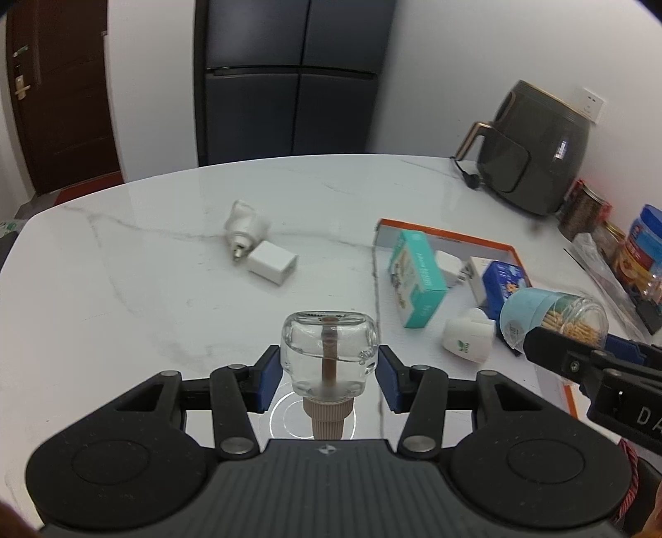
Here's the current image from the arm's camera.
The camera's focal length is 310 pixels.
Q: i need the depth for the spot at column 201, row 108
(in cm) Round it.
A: 106 cm
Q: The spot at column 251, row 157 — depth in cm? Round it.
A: 132 cm
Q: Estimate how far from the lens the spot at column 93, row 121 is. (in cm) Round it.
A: 137 cm
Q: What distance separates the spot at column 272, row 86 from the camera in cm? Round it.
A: 110 cm
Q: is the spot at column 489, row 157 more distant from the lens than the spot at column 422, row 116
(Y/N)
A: N
